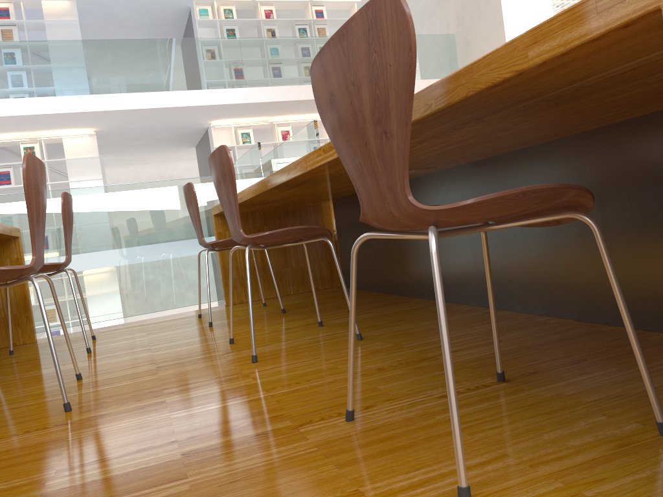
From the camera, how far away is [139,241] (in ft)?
11.0

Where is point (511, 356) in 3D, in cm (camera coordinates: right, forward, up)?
(45, 145, -27)

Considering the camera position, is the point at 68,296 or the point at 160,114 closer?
the point at 68,296

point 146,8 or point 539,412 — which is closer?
point 539,412

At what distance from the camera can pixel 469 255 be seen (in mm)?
2254

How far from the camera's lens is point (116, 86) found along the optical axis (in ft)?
25.5

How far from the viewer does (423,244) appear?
2.59 metres

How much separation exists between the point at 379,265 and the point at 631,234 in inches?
64.6

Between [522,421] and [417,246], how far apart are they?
1.66m

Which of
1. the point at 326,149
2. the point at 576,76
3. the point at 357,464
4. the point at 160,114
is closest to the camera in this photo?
the point at 576,76

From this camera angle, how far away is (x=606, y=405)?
1.03m

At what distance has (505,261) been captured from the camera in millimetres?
2047

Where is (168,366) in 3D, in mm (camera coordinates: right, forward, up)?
(-542, 1911, -393)

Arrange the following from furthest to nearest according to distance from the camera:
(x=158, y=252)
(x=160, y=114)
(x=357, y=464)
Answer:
(x=160, y=114) → (x=158, y=252) → (x=357, y=464)

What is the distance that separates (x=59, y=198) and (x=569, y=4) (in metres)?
7.15

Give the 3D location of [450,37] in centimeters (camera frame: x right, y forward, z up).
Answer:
(199, 956, 352)

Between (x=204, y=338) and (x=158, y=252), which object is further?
(x=158, y=252)

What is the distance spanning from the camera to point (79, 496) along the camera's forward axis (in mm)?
950

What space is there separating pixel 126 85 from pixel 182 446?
24.9ft

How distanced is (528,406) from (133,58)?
7.98 m

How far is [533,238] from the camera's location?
1.89 m

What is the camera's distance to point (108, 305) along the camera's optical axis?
3.28 metres

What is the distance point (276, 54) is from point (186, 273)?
5.91m
